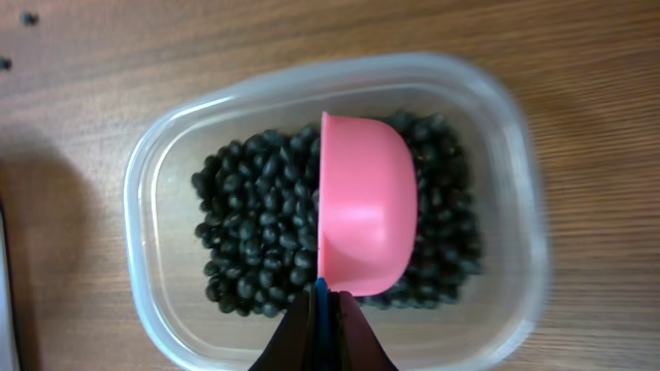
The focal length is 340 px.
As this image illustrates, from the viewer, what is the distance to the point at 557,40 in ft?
0.566

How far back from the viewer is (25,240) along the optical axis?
0.249 meters

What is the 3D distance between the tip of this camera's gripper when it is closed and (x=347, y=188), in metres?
0.040

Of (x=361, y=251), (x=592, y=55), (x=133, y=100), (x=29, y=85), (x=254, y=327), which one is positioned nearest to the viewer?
(x=361, y=251)

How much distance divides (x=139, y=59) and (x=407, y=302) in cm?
22.9

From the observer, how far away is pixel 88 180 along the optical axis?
0.777 feet

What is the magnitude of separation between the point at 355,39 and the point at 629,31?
137mm

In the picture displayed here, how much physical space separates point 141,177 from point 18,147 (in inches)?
7.48

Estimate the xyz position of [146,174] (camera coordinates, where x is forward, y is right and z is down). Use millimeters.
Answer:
(144, -78, -4)

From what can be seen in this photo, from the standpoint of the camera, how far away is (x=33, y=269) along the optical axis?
248 mm

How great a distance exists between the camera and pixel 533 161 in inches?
6.86

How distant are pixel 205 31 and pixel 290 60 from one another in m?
0.063

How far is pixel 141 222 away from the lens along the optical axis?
0.143 m

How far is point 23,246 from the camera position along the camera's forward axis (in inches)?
9.84

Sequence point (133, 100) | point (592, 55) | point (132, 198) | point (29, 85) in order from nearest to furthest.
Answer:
point (132, 198) < point (592, 55) < point (133, 100) < point (29, 85)

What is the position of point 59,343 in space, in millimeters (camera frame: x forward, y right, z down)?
(242, -196, 116)

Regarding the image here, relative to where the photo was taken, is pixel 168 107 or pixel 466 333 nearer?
pixel 466 333

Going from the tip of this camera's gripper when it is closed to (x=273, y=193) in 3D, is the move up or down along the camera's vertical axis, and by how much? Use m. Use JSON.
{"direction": "up", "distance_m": 0.031}

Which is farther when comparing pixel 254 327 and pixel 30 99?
pixel 30 99

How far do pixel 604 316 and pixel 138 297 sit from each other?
0.222 m

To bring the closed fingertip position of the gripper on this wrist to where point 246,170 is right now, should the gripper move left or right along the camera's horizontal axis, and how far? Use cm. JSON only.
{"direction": "left", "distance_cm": 3.9}

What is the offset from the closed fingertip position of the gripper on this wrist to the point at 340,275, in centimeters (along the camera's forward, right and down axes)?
(2.2, 0.5, -0.3)

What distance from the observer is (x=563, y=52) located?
6.74 inches

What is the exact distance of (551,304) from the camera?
17.2 cm

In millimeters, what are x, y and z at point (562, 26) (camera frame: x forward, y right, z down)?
(171, 122, -82)

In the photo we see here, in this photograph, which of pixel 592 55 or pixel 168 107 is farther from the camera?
pixel 168 107

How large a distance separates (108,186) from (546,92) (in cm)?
27.9
